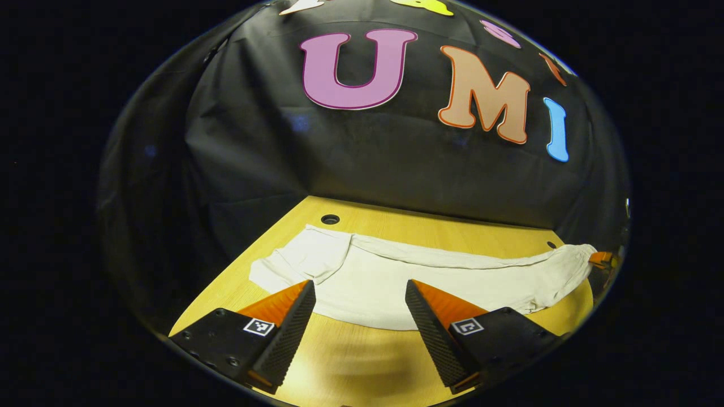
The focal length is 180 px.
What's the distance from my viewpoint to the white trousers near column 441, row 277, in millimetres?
331 mm

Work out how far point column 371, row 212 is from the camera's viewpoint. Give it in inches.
22.5 in

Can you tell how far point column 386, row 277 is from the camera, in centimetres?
33.0 cm

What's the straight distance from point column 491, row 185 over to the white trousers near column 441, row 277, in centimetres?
35.1 cm

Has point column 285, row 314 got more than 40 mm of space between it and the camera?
Yes

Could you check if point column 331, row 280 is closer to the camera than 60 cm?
Yes

